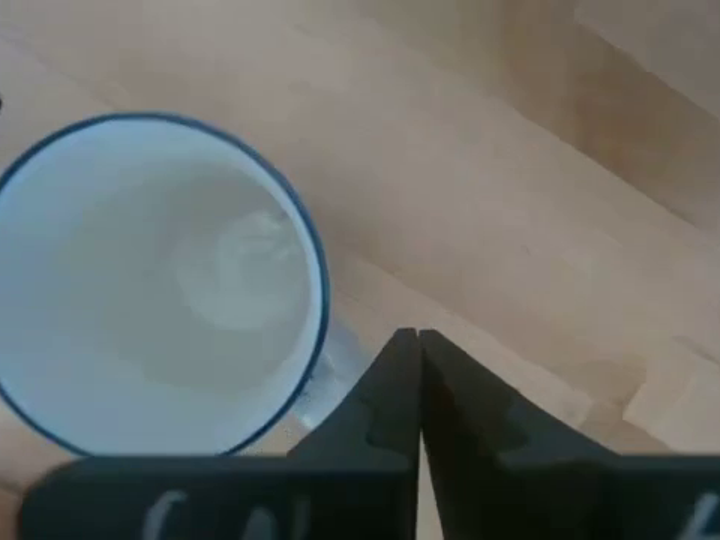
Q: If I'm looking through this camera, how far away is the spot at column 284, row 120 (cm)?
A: 21.6
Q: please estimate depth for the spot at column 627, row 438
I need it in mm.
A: 228
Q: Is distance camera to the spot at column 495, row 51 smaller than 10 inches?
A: yep
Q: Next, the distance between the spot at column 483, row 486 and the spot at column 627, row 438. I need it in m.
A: 0.208
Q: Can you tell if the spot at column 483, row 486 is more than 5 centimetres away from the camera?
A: yep
